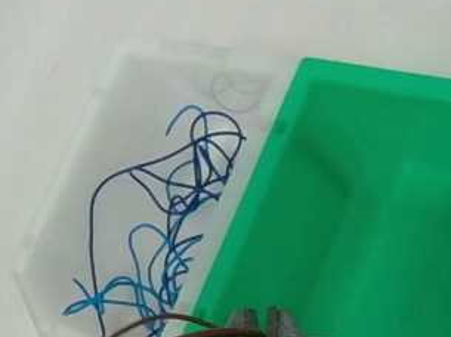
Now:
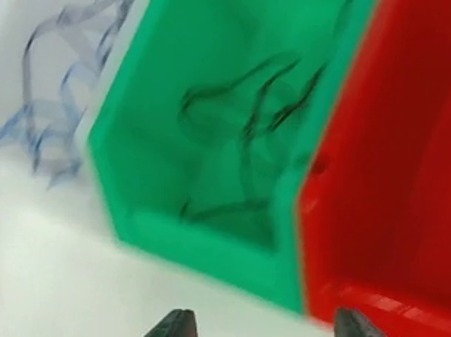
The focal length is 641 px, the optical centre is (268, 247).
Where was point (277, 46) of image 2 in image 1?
[370, 206]
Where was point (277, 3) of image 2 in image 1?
[371, 161]
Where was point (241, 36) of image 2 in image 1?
[334, 199]
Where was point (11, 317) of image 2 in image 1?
out of view
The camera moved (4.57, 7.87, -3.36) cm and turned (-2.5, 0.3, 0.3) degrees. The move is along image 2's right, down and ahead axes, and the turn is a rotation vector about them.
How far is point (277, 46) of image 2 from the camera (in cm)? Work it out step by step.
Match in image 1: (370, 206)
Lens distortion: small
Without the rotation = (370, 206) rotated by (2.5, -0.3, -0.3) degrees = (367, 177)
Disparity in y = 177 − 46 = 131 px
Pixels from centre = 177 − 247 = -70 px
Depth = (focal length × move down − pixels from centre × move ahead) ÷ disparity = (641 × 7.87 − (-70) × (-3.36)) ÷ 131 = (5044.67 − 235.2) ÷ 131 = 4809.47 ÷ 131 = 36.7 cm
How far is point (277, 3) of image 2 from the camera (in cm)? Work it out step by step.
Match in image 1: (371, 161)
Lens distortion: small
Without the rotation = (371, 161) rotated by (2.5, -0.3, -0.3) degrees = (368, 132)
Disparity in y = 132 − 3 = 129 px
Pixels from centre = 132 − 247 = -115 px
Depth = (focal length × move down − pixels from centre × move ahead) ÷ disparity = (641 × 7.87 − (-115) × (-3.36)) ÷ 129 = (5044.67 − 386.4) ÷ 129 = 4658.27 ÷ 129 = 36.1 cm
